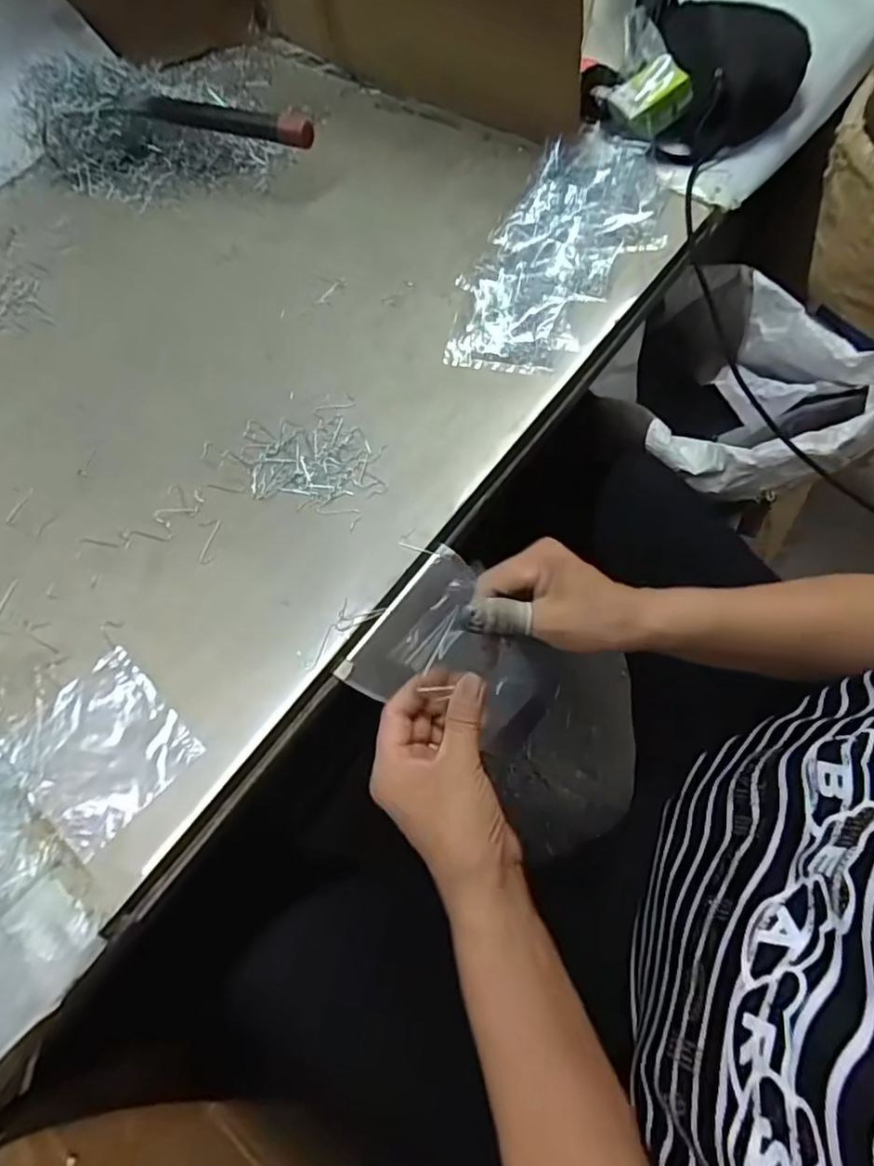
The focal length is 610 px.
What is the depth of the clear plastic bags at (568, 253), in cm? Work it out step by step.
Edge pixels: (637, 148), (490, 370)
Actual span ≈ 25.0 cm
Span in pixels = sqrt((637 - 490)^2 + (370 - 148)^2) = 266 px
Depth = focal length * actual span / span in pixels = 610 * 25.0 / 266 = 57.3 cm
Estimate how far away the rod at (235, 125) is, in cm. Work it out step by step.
Edge pixels: (136, 104), (314, 138)
Actual span ≈ 18.7 cm
Span in pixels = sqrt((314 - 136)^2 + (138 - 104)^2) = 181 px
Depth = focal length * actual span / span in pixels = 610 * 18.7 / 181 = 63.0 cm
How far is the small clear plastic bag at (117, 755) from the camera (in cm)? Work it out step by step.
Edge pixels: (39, 810), (165, 701)
Actual span ≈ 10.3 cm
Span in pixels = sqrt((165 - 39)^2 + (810 - 701)^2) = 167 px
Depth = focal length * actual span / span in pixels = 610 * 10.3 / 167 = 37.6 cm
